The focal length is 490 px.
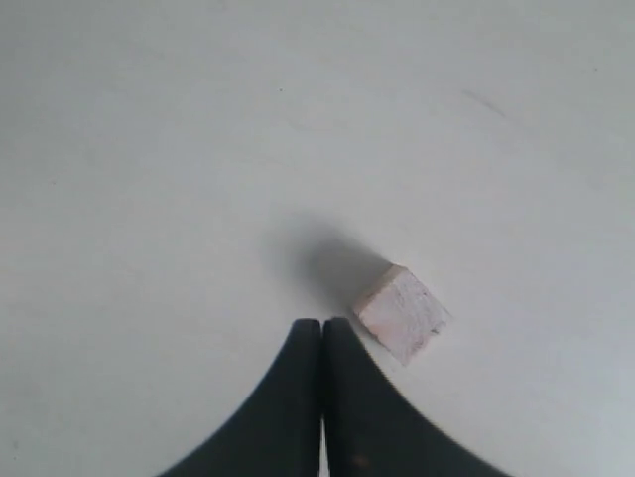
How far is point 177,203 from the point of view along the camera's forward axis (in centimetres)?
30.8

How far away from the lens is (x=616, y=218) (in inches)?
12.21

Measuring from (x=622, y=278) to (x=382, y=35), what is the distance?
8.45 inches

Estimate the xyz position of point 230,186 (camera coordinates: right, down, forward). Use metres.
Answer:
(-0.054, -0.022, 0.308)

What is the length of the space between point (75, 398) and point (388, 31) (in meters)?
0.301

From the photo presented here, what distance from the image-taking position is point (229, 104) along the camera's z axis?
0.310 m

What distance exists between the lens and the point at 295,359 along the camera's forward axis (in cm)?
9.5

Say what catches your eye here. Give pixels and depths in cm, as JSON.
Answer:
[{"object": "small cube", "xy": [402, 313], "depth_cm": 26.9}]

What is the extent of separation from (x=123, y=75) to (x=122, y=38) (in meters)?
0.023

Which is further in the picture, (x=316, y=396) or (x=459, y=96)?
(x=459, y=96)

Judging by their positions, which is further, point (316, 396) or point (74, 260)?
point (74, 260)

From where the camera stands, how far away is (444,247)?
30.8 cm

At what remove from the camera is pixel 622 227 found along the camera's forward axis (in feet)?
1.017

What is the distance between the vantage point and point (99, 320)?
1.004ft

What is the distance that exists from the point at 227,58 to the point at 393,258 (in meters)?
0.164

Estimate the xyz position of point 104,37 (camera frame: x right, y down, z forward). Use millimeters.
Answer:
(-133, -115, 310)

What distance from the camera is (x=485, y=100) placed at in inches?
12.27

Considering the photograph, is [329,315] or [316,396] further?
[329,315]
